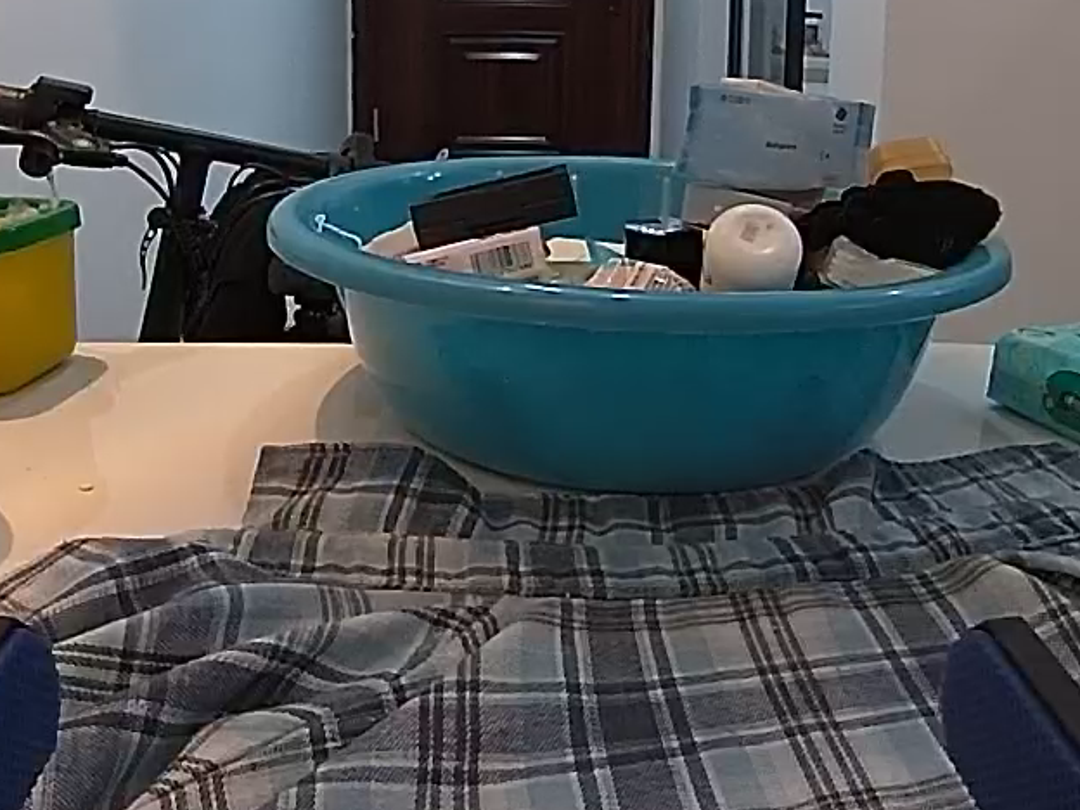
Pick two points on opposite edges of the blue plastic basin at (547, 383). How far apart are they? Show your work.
True size ≈ 23.4 cm
Opposite edges: (316, 277), (907, 388)
Size in pixels = √((907 − 316)² + (388 − 277)²) = 601 px
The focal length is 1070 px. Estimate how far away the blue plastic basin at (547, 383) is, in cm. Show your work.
Depth = focal length × true size / size in pixels = 1070 × 23.4 / 601 = 41.7 cm
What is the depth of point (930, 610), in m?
0.328
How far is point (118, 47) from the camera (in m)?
1.718
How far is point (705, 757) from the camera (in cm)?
26.2
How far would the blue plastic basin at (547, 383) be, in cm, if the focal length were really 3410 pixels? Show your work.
Depth = focal length × true size / size in pixels = 3410 × 23.4 / 601 = 132.8 cm
